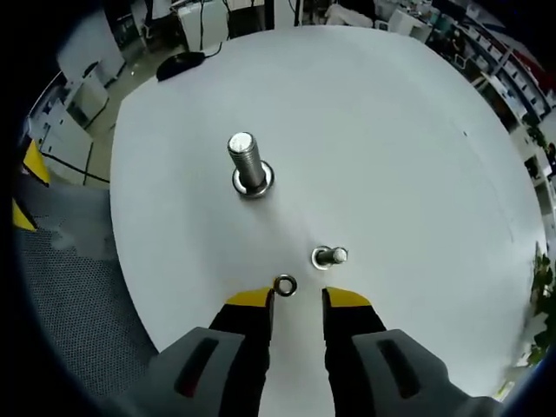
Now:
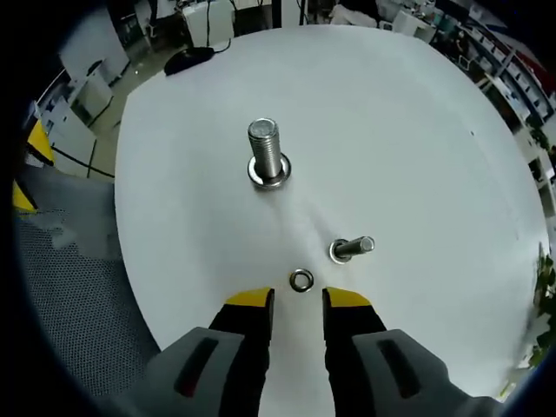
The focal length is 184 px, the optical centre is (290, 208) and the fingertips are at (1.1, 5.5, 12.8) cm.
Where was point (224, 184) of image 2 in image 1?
[212, 193]
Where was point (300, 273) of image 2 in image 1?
[284, 278]
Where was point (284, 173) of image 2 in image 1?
[267, 182]
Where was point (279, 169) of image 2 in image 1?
[261, 179]
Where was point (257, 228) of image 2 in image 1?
[244, 235]
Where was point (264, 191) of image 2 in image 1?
[249, 200]
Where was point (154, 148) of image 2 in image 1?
[147, 154]
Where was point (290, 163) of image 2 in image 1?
[273, 172]
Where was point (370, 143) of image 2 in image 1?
[357, 148]
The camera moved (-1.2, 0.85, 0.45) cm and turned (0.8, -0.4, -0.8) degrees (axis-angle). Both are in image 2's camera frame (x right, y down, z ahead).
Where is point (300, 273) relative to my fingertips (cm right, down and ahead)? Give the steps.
Match in image 1: (284, 278)
Lens distortion: small
Corrected for the turn = (284, 278) rotated by (-0.8, 0.4, 0.8) degrees = (284, 281)
Parallax in x = 284 - 300 = -16 px
Pixels from centre = 284 - 290 = -6 px
Depth = (focal length * move right - pixels from centre * move ahead) / parallax = (184 * (-1.2) - (-6) * 0.45) / (-16) = (-220.8 - (-2.7)) / (-16) = -218.1 / (-16) = 13.6 cm
Right of the camera: about 0.8 cm
Down from the camera: about 5.0 cm
Offset = (right, down, depth) - fingertips = (0.8, 5.0, 13.6) - (1.1, 5.5, 12.8) = (-0.3, -0.5, 0.8) cm
If I closed now, would that point be between the fingertips? maybe
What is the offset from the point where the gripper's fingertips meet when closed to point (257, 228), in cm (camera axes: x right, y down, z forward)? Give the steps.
Match in image 1: (244, 235)
Lens distortion: too large to triangulate
Depth by eye: about 15.1 cm
Right of the camera = (x - centre x) * depth / focal length = (257 - 290) * 15.1 / 184 = -2.7 cm
Down from the camera = (y - centre y) * depth / focal length = (228 - 208) * 15.1 / 184 = 1.6 cm
Offset = (right, down, depth) - fingertips = (-2.7, 1.6, 15.1) - (1.1, 5.5, 12.8) = (-3.8, -3.9, 2.3) cm
If I closed now, would that point be between the fingertips? no
